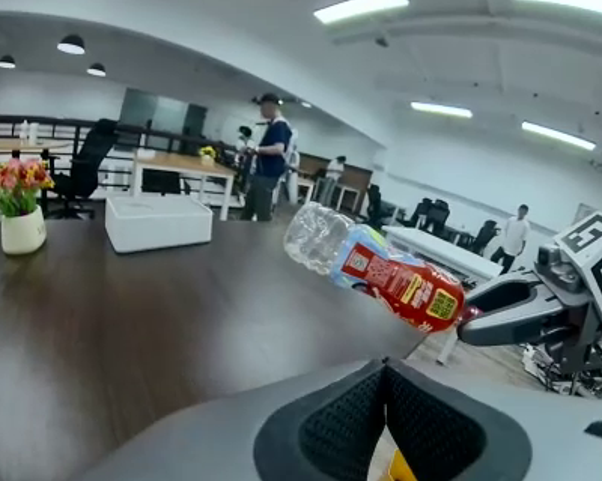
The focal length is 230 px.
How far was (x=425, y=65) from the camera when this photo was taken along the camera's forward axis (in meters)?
3.17

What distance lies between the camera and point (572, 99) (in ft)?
4.97

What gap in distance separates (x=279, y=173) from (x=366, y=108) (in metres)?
3.66

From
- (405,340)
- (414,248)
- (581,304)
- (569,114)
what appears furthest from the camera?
(569,114)

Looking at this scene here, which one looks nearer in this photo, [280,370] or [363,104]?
[280,370]

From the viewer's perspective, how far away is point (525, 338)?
0.12m

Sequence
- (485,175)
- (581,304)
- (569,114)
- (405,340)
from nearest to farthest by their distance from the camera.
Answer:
(581,304)
(405,340)
(569,114)
(485,175)

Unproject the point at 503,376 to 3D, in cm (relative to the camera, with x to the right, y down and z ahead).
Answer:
(149.4, 111.5, 114.1)

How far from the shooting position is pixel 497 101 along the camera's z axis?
2811 millimetres

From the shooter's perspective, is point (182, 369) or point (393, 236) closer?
point (182, 369)

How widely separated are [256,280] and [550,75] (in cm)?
431.6

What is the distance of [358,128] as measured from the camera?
5.00m

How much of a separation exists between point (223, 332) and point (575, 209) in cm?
584.0

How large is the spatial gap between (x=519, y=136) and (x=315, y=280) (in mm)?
5670

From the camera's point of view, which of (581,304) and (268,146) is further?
(268,146)

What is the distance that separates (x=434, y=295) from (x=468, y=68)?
4597 millimetres

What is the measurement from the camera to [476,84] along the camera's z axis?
2.86m

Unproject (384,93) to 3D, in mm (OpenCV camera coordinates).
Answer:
(1779, -3614, 4753)

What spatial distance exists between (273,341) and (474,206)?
18.092 feet

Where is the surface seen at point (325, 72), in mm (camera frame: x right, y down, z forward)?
(275, -3282, 3981)

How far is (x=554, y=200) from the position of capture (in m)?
2.72

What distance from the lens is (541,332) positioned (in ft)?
0.38

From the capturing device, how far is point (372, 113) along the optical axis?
16.432 ft
